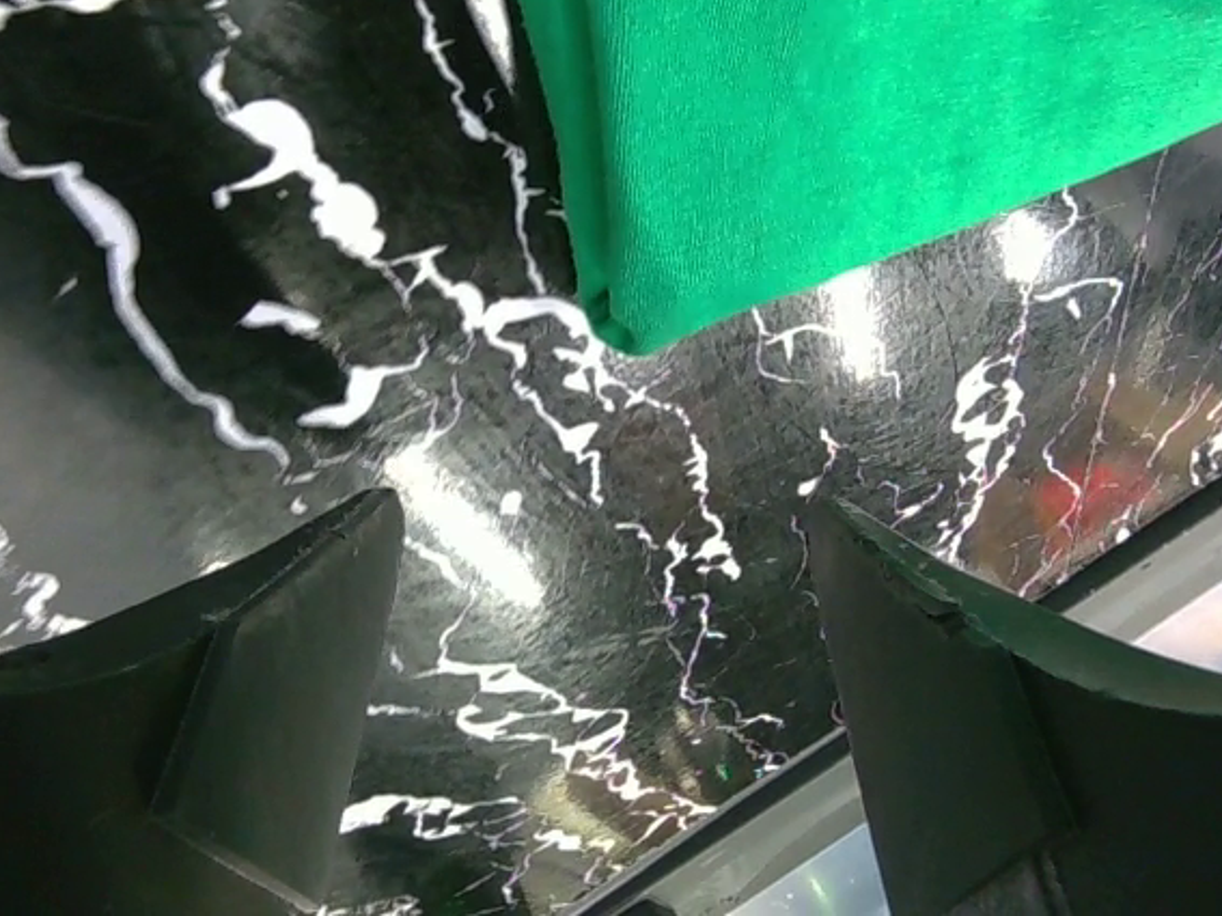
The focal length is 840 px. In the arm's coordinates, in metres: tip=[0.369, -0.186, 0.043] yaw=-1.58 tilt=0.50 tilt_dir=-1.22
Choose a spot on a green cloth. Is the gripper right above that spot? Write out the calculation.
Green cloth: pixel (807, 76)
Spot straight below the gripper: (540, 417)
Gap right in the image ≈ 0.035 m
Gap up in the image ≈ 0.070 m
Image right, in the arm's axes = (cos(yaw), sin(yaw)) = (cos(-1.58), sin(-1.58)) = (-0.009, -1.000)
Image up, in the arm's axes = (-sin(yaw), cos(yaw)) = (1.000, -0.009)
Move = gap right × image right + gap up × image up = 0.035 × (-0.009, -1.000) + 0.070 × (1.000, -0.009) = (0.070, -0.036) m
Target = tip + move = (0.369, -0.186) + (0.070, -0.036) = (0.439, -0.222) m
Distance to move = √(0.070² + (-0.036)²) = 0.079 m
Lined up (within 0.02 m)? 0.079 ≥ 0.02, so no
